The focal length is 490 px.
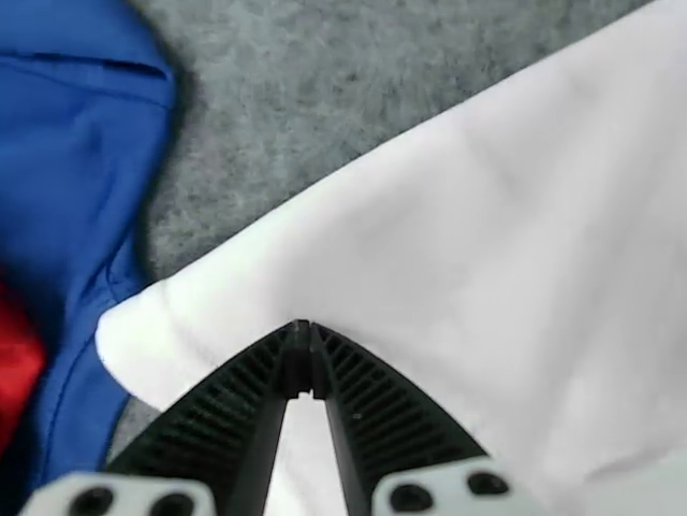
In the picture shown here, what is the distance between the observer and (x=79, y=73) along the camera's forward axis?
0.12m

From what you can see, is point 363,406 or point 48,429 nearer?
point 363,406

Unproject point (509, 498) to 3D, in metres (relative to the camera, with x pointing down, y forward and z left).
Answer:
(0.036, 0.073, -0.026)

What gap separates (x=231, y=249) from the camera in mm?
114

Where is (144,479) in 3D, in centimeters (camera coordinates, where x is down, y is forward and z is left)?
(3.5, 7.6, 2.9)

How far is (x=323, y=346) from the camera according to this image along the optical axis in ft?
0.37

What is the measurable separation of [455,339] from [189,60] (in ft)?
0.32

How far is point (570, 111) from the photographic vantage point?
11.6cm

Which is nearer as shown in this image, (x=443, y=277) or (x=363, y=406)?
(x=363, y=406)

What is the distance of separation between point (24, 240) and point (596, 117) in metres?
0.15

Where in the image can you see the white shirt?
[483, 238]

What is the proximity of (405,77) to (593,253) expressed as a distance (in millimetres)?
63

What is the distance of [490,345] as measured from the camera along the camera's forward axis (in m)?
0.12

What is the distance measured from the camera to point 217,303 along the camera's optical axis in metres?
0.11

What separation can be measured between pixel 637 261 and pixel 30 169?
0.518ft

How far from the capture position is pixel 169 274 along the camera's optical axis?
13.6 centimetres

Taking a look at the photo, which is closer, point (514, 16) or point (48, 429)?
point (514, 16)

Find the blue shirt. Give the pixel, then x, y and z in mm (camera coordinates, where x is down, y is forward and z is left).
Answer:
(75, 161), at (-24, 127, 66)

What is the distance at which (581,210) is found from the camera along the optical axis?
4.69 inches
